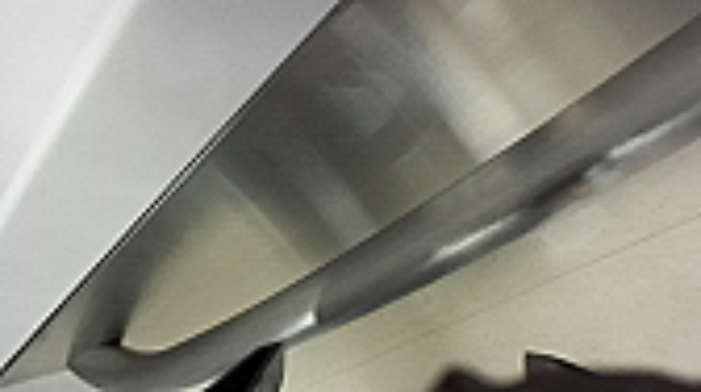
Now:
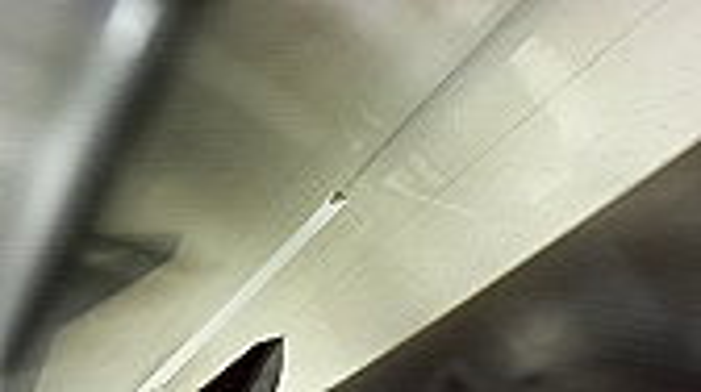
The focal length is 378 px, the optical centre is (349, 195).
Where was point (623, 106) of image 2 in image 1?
out of view
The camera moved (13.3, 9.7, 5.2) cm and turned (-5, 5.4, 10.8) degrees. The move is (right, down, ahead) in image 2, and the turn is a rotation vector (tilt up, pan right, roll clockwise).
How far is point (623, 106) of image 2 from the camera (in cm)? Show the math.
Same point in image 1: out of view, so can't triangulate
Depth by eye ≈ 63.6 cm
